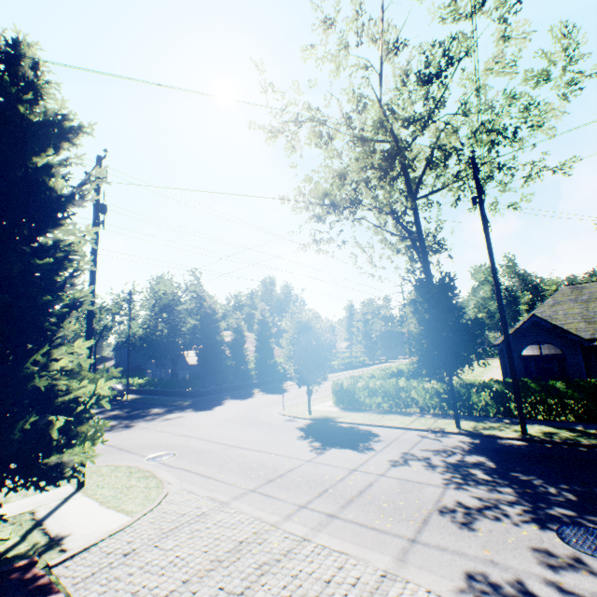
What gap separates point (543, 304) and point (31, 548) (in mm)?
31647

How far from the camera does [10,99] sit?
695 cm

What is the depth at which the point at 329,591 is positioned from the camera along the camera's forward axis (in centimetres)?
471

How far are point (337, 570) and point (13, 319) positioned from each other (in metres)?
7.95

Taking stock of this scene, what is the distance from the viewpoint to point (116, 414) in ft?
76.6

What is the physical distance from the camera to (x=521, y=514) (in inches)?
257

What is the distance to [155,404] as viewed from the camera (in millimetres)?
27500

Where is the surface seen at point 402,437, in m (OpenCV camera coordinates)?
(4.39, 5.88, 12.59)

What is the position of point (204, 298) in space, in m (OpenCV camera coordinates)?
(-11.76, 0.06, 37.44)

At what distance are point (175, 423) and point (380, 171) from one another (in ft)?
65.8

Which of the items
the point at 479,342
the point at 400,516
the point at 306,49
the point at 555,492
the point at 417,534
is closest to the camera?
the point at 417,534

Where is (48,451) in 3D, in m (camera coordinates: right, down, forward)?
(-5.22, 3.21, 6.25)

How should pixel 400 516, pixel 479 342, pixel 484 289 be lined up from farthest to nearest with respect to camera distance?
pixel 484 289, pixel 479 342, pixel 400 516

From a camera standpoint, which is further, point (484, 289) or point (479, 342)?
point (484, 289)

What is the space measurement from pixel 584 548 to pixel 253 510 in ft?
21.8

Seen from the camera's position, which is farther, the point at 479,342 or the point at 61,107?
the point at 479,342

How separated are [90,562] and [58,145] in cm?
1012

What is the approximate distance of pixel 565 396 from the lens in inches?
542

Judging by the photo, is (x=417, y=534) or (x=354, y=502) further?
(x=354, y=502)

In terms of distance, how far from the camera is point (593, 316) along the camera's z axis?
2119cm

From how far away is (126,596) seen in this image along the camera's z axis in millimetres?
4973

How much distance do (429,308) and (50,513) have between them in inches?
577

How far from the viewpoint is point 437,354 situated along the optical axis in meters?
13.4
